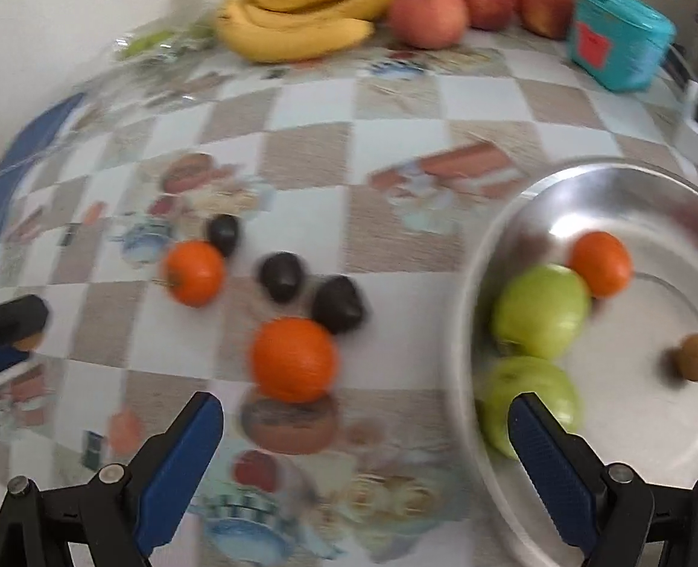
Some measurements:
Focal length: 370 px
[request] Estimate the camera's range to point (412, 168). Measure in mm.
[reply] ~225 mm.
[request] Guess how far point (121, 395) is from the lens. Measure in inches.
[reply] ~7 in.
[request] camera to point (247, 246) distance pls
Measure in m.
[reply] ~0.22 m.
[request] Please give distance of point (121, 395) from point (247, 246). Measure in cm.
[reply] ~12 cm.
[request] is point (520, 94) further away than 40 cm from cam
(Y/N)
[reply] N.
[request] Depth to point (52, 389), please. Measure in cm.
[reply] ~20 cm.
